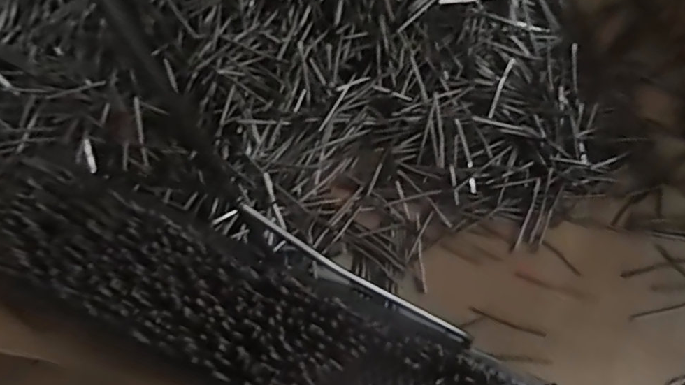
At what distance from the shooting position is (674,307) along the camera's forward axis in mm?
558

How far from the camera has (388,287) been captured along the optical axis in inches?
24.70

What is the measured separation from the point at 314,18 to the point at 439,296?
0.403 meters

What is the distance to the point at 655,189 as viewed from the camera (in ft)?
2.016

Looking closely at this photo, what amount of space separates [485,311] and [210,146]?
394mm

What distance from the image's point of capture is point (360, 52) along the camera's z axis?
27.57 inches

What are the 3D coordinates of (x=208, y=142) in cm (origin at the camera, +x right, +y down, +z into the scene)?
(-16.1, -6.1, 70.5)

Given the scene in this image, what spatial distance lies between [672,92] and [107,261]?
2.346ft

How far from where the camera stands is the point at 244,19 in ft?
2.429

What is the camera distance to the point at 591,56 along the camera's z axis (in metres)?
0.713

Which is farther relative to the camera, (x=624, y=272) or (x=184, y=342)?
(x=624, y=272)

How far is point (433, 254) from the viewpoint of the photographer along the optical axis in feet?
2.080

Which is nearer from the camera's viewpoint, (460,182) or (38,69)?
(460,182)

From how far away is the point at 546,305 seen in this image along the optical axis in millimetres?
589

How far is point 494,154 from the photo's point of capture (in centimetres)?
65.2

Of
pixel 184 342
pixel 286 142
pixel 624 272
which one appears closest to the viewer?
pixel 184 342

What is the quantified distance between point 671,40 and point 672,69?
0.049m

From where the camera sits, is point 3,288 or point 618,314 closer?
point 618,314

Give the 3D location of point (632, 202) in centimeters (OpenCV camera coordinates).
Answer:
(36.0, 1.2, 61.7)

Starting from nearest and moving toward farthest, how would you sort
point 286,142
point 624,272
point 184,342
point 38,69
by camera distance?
point 184,342 < point 624,272 < point 286,142 < point 38,69

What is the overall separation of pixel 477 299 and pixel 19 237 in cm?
47.8

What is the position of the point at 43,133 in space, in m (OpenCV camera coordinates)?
(-0.372, -0.073, 0.758)

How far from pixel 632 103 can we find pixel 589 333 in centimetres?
32.4
